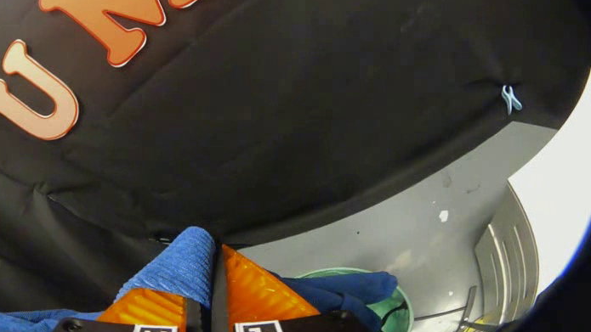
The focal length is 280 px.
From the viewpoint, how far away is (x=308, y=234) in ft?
4.912

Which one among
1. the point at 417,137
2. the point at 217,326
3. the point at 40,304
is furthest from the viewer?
the point at 417,137

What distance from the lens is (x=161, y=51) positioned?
0.532 metres

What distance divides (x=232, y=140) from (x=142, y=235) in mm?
673

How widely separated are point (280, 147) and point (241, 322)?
80.8 cm

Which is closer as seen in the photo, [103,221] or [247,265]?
[247,265]

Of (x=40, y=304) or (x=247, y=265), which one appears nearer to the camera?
(x=247, y=265)

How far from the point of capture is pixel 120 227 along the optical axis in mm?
922

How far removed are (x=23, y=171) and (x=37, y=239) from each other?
0.304m

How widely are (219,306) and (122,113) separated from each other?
715mm

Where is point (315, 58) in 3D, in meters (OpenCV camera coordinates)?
(0.069, -0.318, 0.685)

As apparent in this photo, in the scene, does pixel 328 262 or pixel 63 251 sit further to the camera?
pixel 328 262

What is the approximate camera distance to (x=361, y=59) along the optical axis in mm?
734

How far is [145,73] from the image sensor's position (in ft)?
1.820

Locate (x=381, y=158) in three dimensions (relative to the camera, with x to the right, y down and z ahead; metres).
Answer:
(0.357, -0.025, 1.089)

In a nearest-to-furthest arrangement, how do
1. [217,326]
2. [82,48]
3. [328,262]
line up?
[217,326], [82,48], [328,262]

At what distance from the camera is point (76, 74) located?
477 millimetres

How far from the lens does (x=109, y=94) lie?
0.554 metres

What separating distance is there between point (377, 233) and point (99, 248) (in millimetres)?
1284

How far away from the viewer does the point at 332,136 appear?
0.912 metres

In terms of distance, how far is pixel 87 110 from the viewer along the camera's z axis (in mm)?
562

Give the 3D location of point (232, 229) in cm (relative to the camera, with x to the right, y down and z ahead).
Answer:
(-28.0, 34.8, 124.9)

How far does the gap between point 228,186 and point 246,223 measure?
358 mm
